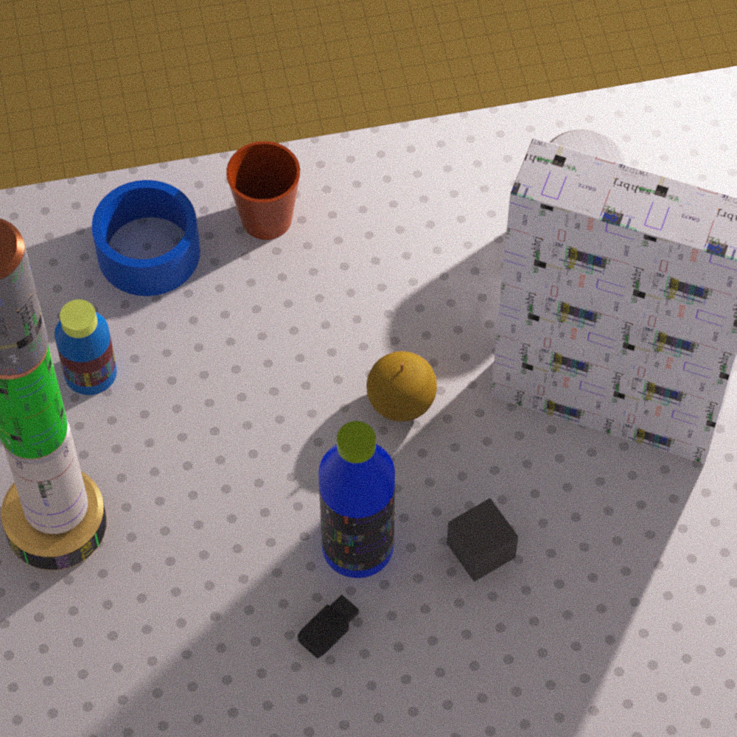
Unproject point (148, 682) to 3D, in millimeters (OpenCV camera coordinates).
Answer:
(-178, 255, 1809)

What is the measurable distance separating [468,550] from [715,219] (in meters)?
0.36

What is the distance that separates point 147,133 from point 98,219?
1.22 meters

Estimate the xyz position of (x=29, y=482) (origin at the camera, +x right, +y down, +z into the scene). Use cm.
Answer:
(-26.6, 8.9, 175.2)

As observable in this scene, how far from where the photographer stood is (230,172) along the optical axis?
197.0 cm

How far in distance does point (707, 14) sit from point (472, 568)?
165.0 cm

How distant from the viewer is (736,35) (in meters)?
3.26

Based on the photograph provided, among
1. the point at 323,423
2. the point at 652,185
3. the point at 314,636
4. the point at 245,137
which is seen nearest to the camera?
the point at 652,185

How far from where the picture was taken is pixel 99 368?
1.91 m

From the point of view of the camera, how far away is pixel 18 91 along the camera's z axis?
3213 mm

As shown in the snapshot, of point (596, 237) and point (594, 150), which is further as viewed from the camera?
point (594, 150)

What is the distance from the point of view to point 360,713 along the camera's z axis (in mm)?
1795

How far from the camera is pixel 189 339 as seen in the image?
196.9cm

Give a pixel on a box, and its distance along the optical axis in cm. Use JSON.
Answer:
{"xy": [617, 300], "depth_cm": 173.8}

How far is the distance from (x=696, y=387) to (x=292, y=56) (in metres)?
1.56

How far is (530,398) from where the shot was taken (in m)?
1.92

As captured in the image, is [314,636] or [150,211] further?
[150,211]

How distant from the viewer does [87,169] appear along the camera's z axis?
10.320ft
